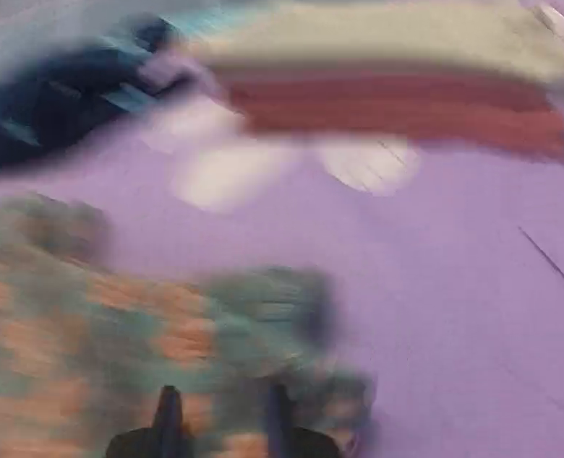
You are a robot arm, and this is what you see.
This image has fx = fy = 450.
Which is more close to camera, the spot at pixel (205, 271) or the spot at pixel (504, 129)?
the spot at pixel (205, 271)
What's the depth of the spot at pixel (284, 183) in this frame?
21.2 centimeters
If you measured straight from the spot at pixel (346, 154) to the spot at pixel (205, 271) with a ruler, what would you get?
9.6 centimeters
For the spot at pixel (143, 81) and the spot at pixel (516, 21), whose distance to the camera is larger?
the spot at pixel (143, 81)
